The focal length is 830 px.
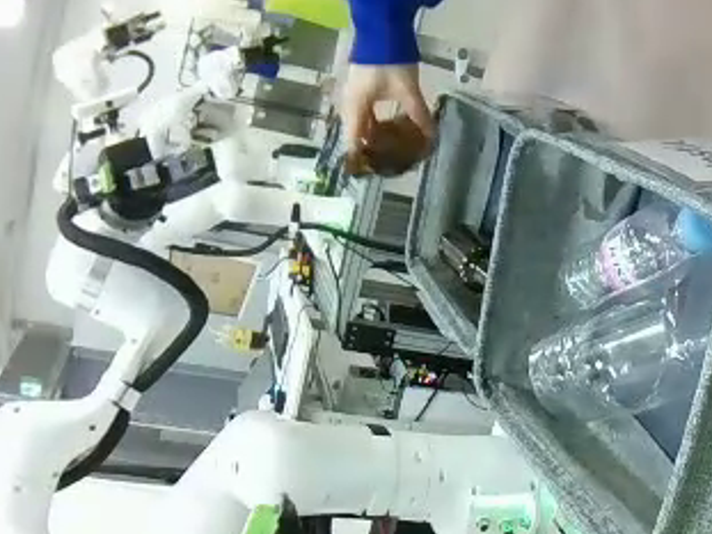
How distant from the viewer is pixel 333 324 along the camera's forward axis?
98.40 inches

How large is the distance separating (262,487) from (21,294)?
4.833 meters

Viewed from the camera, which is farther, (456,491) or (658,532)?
(456,491)

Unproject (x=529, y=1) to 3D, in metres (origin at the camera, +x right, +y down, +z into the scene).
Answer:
(0.202, -0.324, 0.956)

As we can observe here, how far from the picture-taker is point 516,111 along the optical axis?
0.753 meters

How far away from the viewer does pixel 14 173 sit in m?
4.726

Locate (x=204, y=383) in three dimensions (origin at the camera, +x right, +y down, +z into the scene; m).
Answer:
(-0.996, 0.745, 5.332)

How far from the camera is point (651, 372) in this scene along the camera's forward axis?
529 mm

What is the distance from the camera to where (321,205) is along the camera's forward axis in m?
2.390

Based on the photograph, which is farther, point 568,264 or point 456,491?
point 456,491

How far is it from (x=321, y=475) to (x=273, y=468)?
0.059m

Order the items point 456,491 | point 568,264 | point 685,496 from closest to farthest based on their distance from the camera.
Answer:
point 685,496 → point 568,264 → point 456,491

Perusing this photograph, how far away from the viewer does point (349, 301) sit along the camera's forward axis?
7.917 feet

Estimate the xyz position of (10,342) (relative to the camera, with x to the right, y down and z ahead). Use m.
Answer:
(-2.299, 0.468, 5.170)

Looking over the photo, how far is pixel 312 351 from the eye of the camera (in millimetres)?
2509

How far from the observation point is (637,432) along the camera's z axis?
0.560 meters

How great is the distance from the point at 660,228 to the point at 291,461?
52.9 cm

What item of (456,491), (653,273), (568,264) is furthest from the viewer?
(456,491)

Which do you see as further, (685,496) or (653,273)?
(653,273)

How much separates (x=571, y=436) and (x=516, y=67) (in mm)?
524

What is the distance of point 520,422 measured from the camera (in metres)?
0.603

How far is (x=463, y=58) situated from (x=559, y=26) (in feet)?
5.179

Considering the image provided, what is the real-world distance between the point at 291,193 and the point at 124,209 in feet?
5.186
